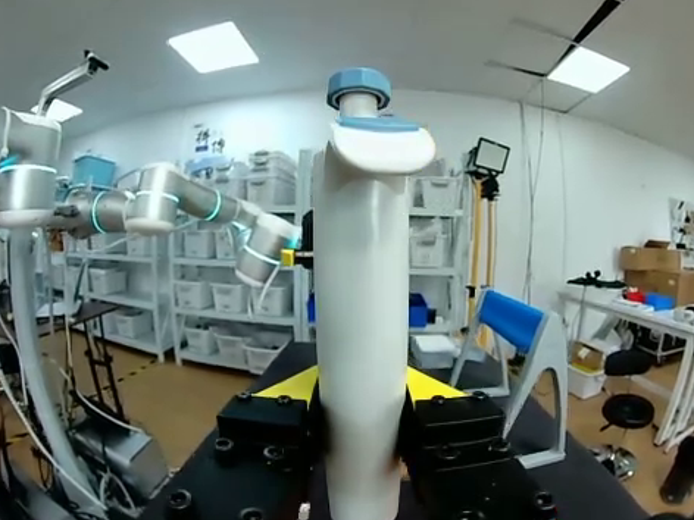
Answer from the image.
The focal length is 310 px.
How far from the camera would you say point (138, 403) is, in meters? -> 1.639 m.
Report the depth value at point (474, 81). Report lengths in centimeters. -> 230.5 cm.
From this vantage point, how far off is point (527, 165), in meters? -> 2.537 m.
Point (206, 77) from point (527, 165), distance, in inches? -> 125.2 in.
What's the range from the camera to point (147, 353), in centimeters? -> 251.5 cm.
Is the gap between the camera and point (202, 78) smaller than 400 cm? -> Yes.
